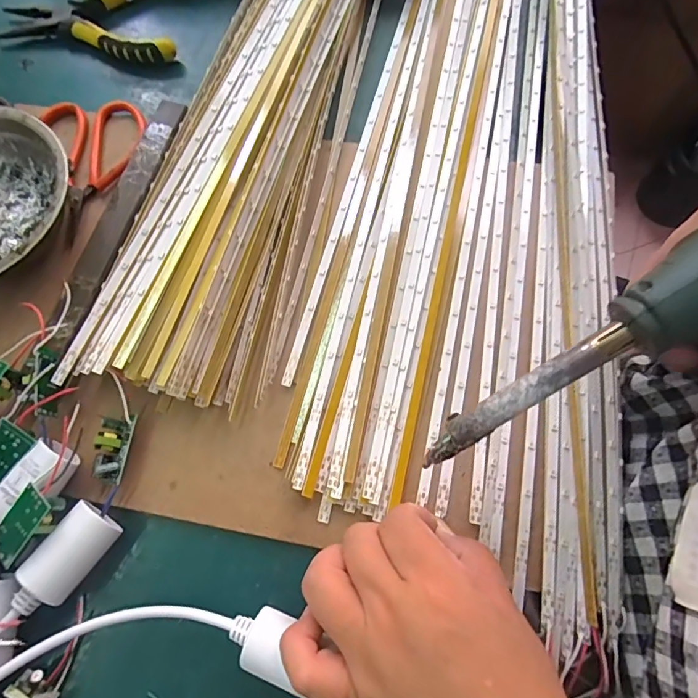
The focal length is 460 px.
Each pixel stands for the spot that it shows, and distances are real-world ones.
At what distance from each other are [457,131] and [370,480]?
0.238m

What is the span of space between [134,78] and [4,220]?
0.486ft

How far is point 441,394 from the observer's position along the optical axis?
27.2 cm

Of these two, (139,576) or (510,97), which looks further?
(510,97)

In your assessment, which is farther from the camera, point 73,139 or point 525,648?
point 73,139

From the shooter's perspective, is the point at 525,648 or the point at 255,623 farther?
the point at 255,623

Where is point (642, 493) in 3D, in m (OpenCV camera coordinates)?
(0.155, 0.077, 0.254)

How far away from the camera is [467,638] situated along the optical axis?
0.177m

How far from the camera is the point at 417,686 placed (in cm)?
17.8

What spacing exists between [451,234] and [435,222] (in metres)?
0.013

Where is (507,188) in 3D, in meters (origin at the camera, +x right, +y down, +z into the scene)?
(0.104, -0.106, 0.313)

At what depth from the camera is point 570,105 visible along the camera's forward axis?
326mm

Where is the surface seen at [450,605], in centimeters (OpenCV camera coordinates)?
(3.9, 10.0, 18.2)

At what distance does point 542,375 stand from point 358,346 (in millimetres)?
105

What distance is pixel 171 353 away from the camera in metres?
0.258

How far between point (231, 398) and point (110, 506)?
0.294 feet

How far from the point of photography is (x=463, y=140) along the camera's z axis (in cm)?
32.3

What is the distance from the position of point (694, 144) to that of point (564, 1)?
0.729m

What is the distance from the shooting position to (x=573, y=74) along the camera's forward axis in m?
0.336

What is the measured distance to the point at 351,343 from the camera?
27.4 centimetres

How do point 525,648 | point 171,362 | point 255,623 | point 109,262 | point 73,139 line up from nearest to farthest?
point 525,648, point 255,623, point 171,362, point 109,262, point 73,139

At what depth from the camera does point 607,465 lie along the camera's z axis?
0.261 m

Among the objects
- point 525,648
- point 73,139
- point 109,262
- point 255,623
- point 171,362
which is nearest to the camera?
point 525,648
